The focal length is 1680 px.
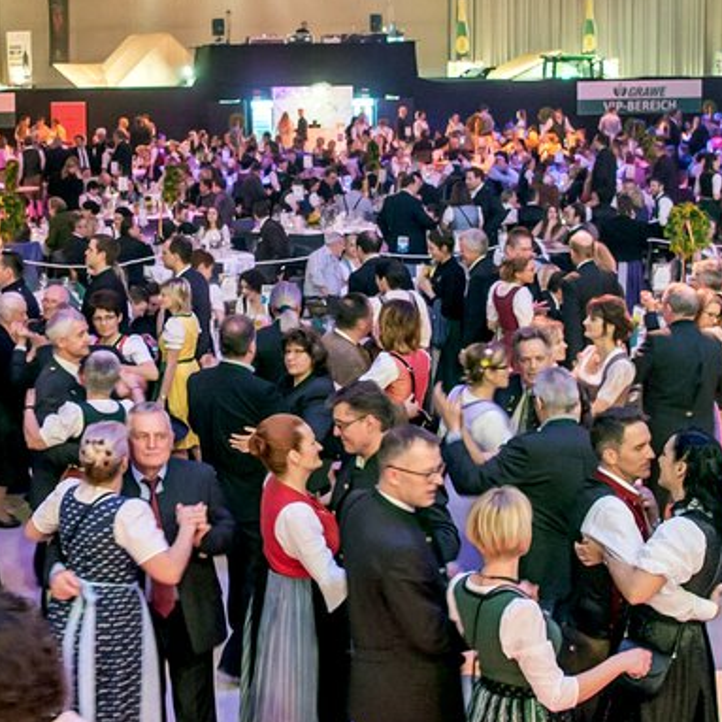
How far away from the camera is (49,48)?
3037 centimetres

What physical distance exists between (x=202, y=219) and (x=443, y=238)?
3.73 meters

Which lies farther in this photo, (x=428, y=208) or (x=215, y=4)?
(x=215, y=4)

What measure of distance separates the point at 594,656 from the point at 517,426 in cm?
174

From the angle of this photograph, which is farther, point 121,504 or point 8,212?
point 8,212

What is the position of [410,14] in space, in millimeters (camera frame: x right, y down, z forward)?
(903, -6414, 31132)

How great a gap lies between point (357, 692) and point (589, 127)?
19432 mm

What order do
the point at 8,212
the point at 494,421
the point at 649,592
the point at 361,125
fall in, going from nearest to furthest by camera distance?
the point at 649,592
the point at 494,421
the point at 8,212
the point at 361,125

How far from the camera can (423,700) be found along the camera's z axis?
12.3 feet

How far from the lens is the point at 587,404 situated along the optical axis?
6.05 m

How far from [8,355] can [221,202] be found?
6384 mm

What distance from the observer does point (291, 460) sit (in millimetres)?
4233

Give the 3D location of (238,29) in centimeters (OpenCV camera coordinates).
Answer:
(-223, -605, 3046)

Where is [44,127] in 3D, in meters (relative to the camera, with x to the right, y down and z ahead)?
(-3.84, -2.84, 20.14)

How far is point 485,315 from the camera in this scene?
8489 millimetres

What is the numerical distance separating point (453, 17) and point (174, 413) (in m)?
25.7

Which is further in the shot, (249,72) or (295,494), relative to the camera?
(249,72)

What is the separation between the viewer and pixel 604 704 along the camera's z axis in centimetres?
417

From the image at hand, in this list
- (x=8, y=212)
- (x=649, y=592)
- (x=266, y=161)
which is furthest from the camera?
(x=266, y=161)

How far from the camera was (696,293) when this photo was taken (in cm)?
655

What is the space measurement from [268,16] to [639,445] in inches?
1080

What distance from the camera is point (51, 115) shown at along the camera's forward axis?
73.1 feet

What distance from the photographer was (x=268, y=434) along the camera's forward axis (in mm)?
4190
